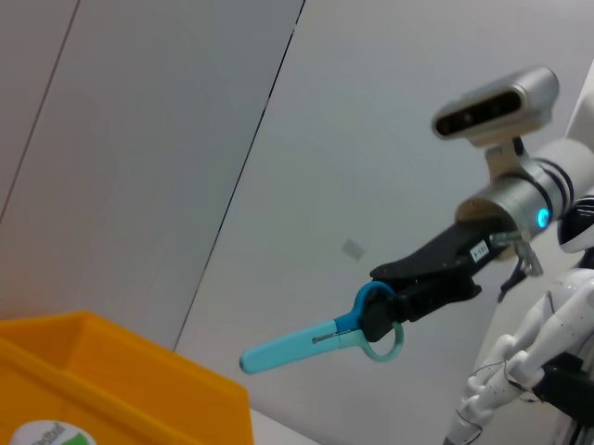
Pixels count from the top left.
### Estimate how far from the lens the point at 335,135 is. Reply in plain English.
Around 825 millimetres.

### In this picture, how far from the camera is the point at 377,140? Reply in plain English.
Roughly 812 millimetres from the viewpoint.

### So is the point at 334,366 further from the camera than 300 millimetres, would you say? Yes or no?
Yes

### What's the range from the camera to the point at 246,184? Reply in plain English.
Close to 855 millimetres.

